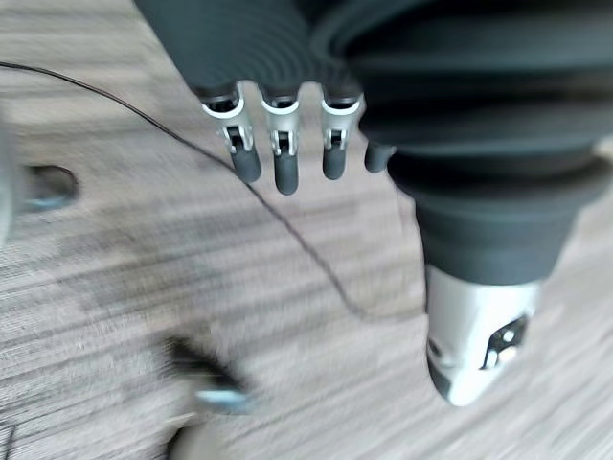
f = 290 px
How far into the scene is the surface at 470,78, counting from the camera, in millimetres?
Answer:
87 millimeters
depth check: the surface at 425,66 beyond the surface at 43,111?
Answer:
no
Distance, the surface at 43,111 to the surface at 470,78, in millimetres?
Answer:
619 millimeters
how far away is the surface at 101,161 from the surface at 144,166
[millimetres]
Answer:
63 millimeters
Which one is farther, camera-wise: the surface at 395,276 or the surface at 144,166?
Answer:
the surface at 395,276
